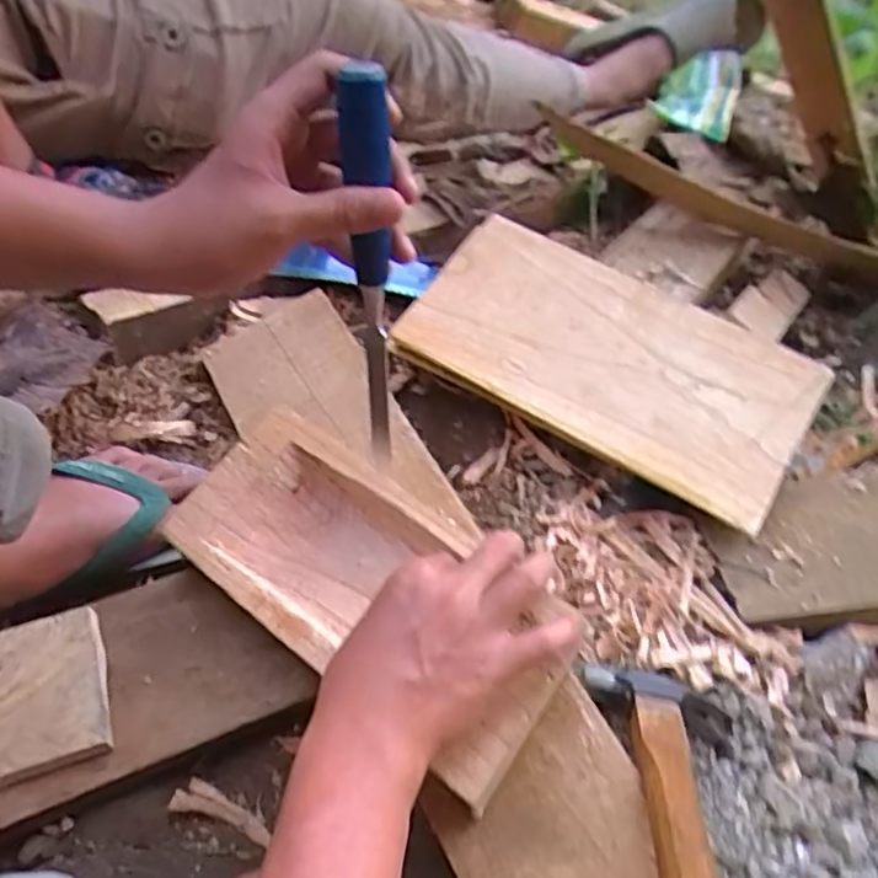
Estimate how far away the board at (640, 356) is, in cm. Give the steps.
Opposite edges: (435, 277), (794, 456)
Real span ≈ 34.4 cm
Apparent span = √((794 − 435)² + (456 − 277)²) = 401 px
Focal length ≈ 760 px
Depth = focal length × real span / apparent span = 760 × 34.4 / 401 = 65.2 cm
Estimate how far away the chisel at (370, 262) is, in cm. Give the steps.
Opposite edges: (359, 61), (383, 461)
Real span ≈ 22.4 cm
Apparent span = √((383 − 359)² + (461 − 61)²) = 401 px
Depth = focal length × real span / apparent span = 760 × 22.4 / 401 = 42.5 cm
